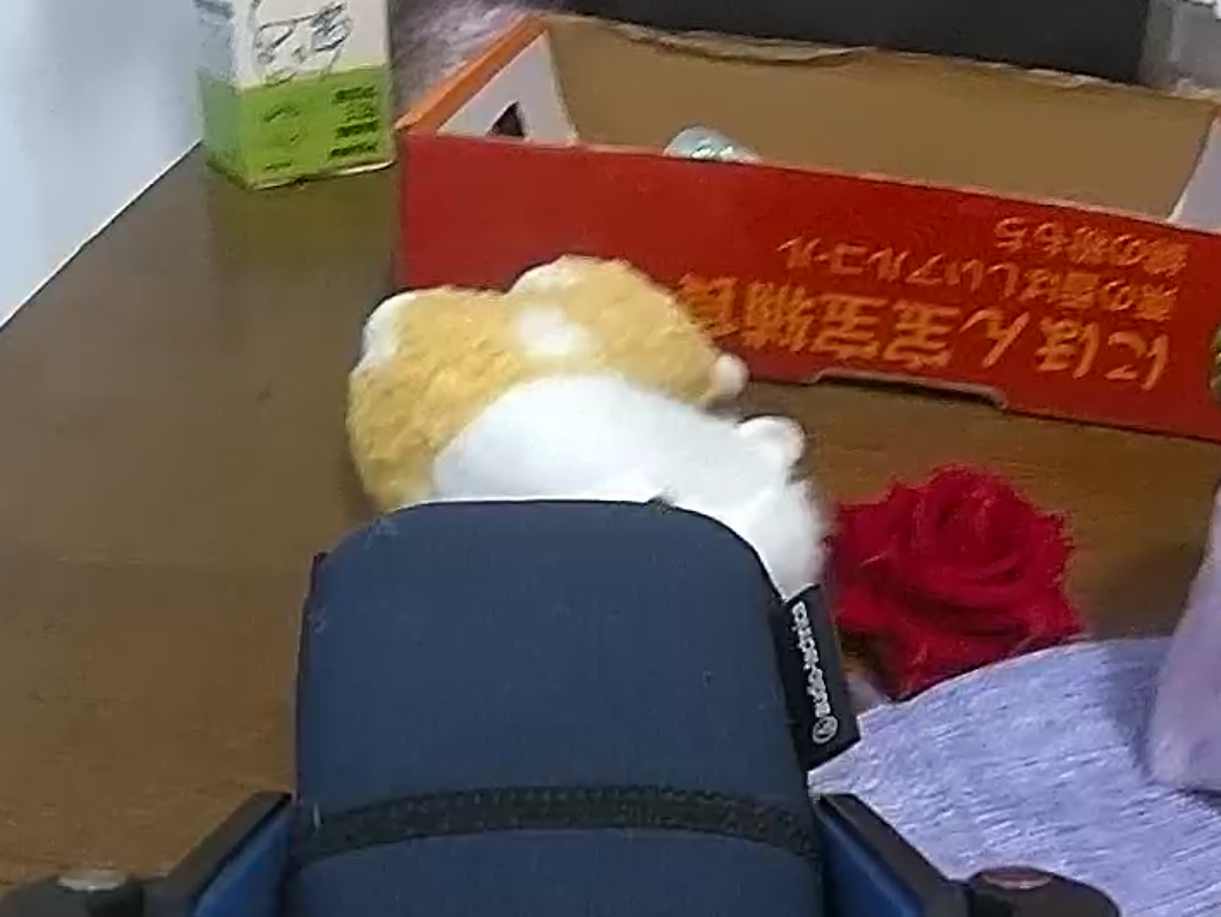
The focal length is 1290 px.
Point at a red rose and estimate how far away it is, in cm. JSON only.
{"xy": [953, 565], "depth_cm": 25.9}
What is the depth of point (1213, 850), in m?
0.217
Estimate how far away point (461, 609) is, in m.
0.159
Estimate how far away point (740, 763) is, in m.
0.140
